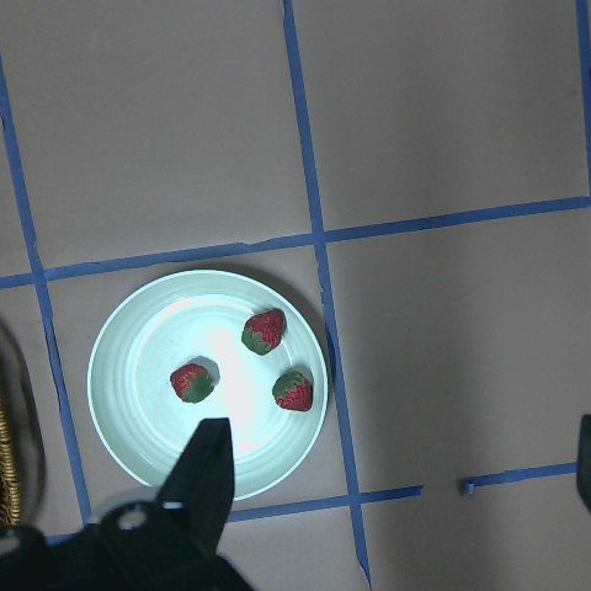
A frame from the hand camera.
Prompt: What is the projected distance from the fingertips to the plate located at (187, 317) along the approach direction?
Response: About 31.7 cm

Prompt: Exercise: find the lateral displacement from the fingertips to the plate located at (187, 317).
Response: Left 16.6 cm

